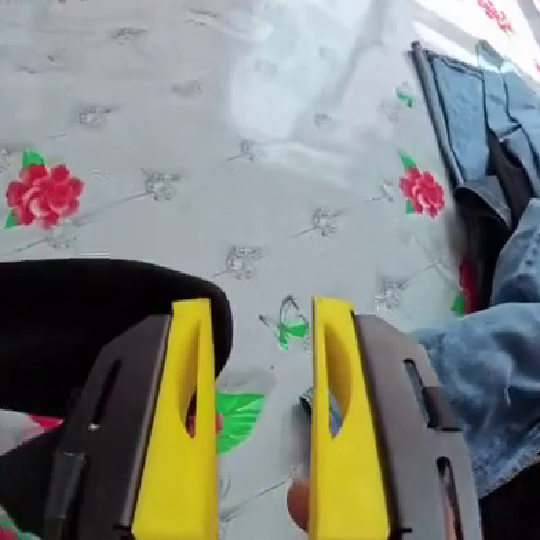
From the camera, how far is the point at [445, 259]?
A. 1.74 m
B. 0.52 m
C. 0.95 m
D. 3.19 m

B

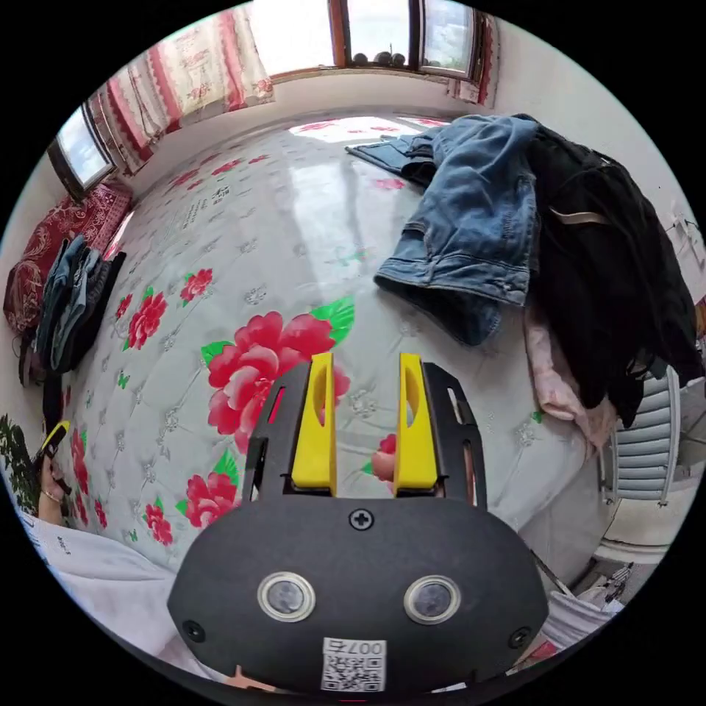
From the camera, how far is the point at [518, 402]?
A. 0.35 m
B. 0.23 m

B

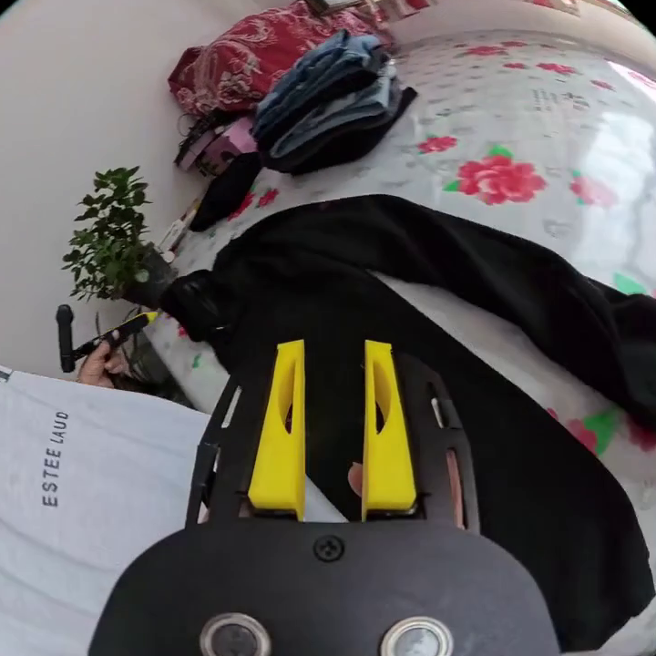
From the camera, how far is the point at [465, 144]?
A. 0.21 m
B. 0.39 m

B

